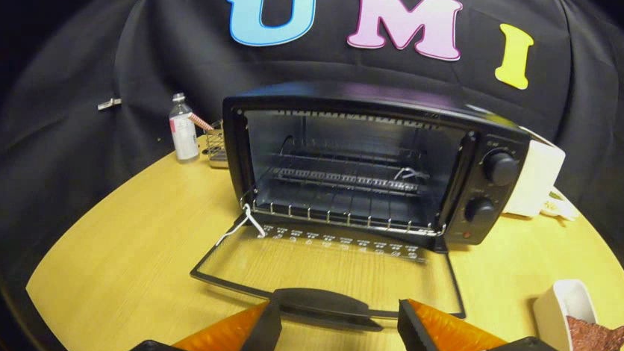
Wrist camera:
Determine whether the light wooden table near (137, 242) or the point at (475, 268) is closer to the camera. point at (475, 268)
Determine whether the point at (290, 66) or the black toaster oven near (369, 160) is closer to the camera. black toaster oven near (369, 160)
Determine whether the point at (400, 295) or the point at (504, 158) is closer to the camera. point at (504, 158)
